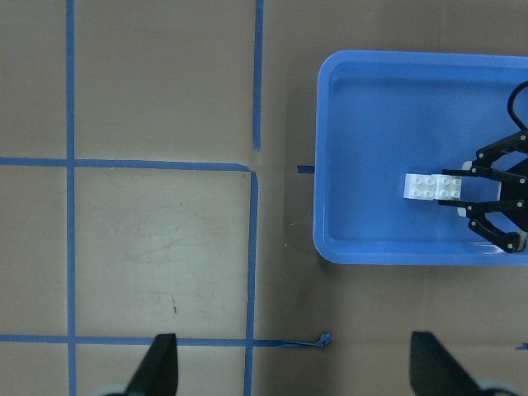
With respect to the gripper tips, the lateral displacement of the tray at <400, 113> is 0.162 m right.
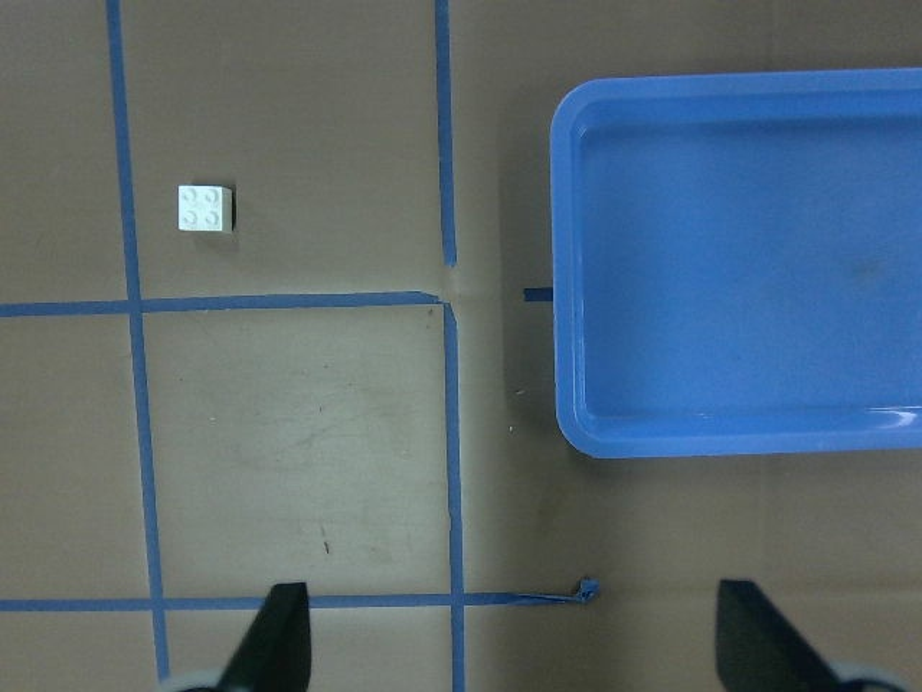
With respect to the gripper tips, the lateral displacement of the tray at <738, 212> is 0.187 m right.
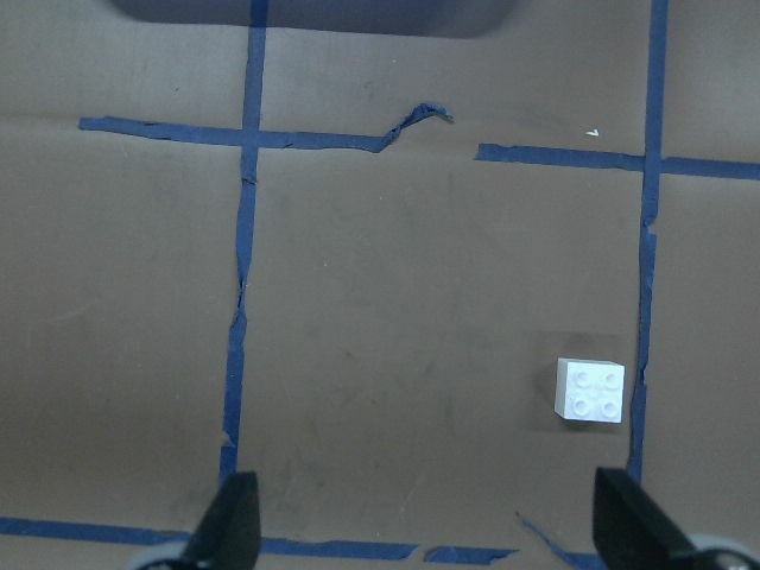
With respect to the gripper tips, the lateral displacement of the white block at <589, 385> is 0.102 m right.
